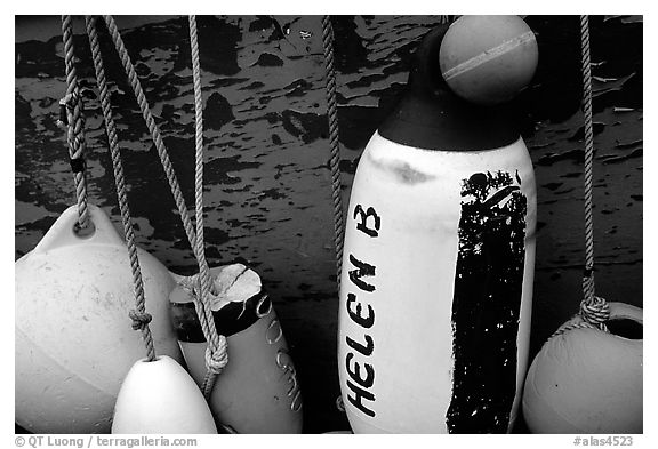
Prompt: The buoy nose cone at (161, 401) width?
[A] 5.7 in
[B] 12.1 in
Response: [A] 5.7 in

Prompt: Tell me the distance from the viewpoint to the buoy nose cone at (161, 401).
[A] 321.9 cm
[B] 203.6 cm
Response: [B] 203.6 cm

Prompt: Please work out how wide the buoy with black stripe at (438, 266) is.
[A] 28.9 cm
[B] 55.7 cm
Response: [A] 28.9 cm

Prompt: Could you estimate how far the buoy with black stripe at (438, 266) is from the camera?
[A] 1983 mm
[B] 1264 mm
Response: [A] 1983 mm

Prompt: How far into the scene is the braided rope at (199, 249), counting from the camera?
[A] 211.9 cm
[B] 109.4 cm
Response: [A] 211.9 cm

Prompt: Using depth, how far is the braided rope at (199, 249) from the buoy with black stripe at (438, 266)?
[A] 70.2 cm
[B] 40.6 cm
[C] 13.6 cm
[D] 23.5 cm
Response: [B] 40.6 cm

